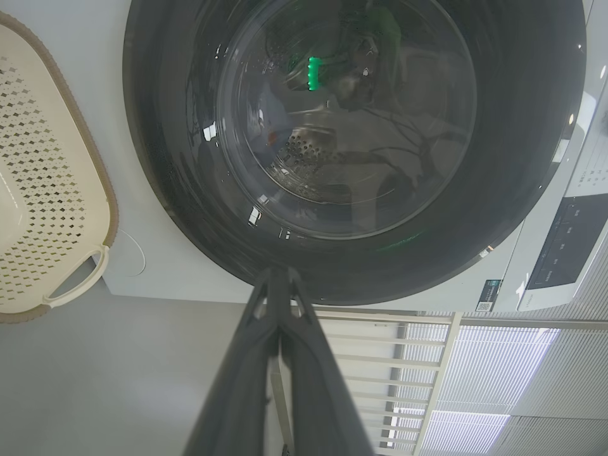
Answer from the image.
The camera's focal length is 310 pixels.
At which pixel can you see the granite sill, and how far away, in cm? Granite sill not visible.
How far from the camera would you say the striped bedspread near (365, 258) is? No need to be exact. Not in this picture.
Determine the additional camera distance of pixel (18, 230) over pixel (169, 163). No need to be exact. 6 centimetres.
